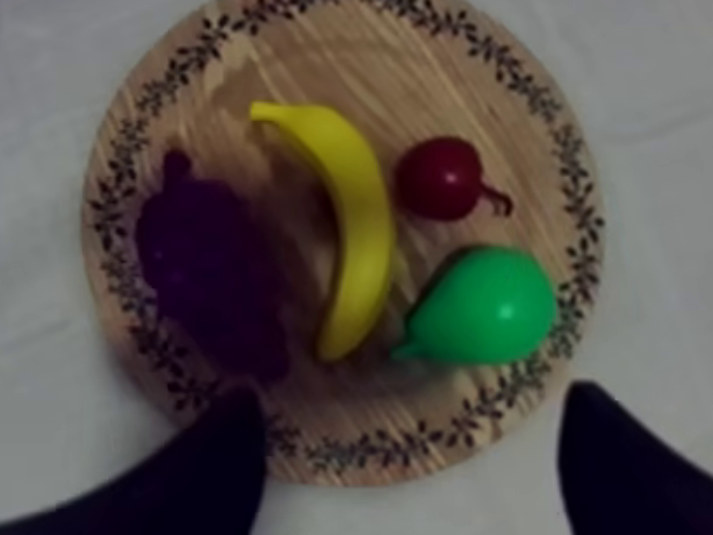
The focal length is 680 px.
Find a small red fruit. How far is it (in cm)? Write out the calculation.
Pixel: (441, 177)
Opposite edges: (395, 187), (483, 173)
Size in pixels = sqrt((483 - 395)^2 + (187 - 173)^2) = 89 px
Actual size: about 4.9 cm
Depth = focal length * actual size / size in pixels = 680 * 4.9 / 89 = 37.4 cm
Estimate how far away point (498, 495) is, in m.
0.390
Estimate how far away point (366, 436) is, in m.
0.363
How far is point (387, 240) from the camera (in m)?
0.349
